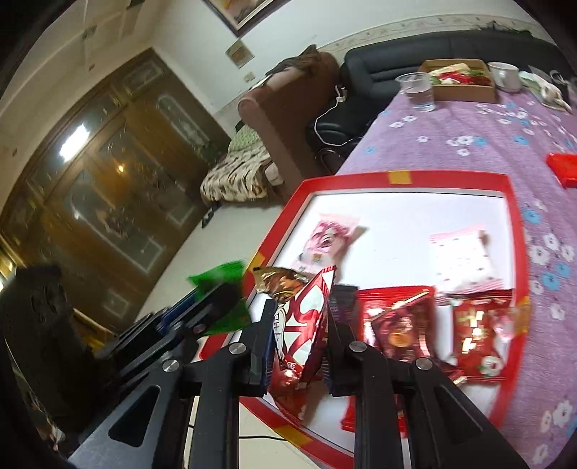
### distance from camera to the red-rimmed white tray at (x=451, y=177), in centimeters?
17.8

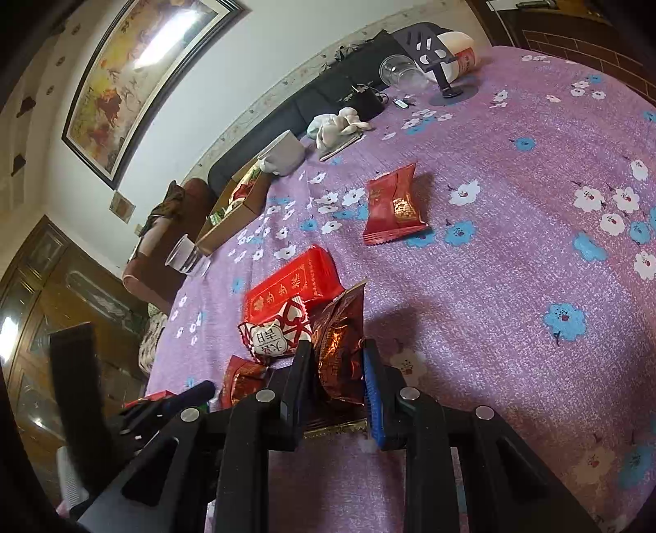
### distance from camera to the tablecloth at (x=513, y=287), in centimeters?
10.9

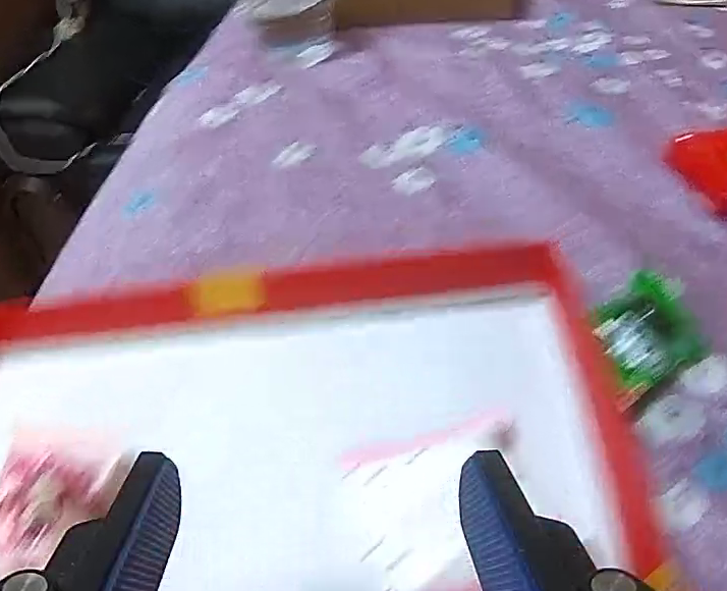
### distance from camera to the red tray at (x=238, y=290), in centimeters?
23.6

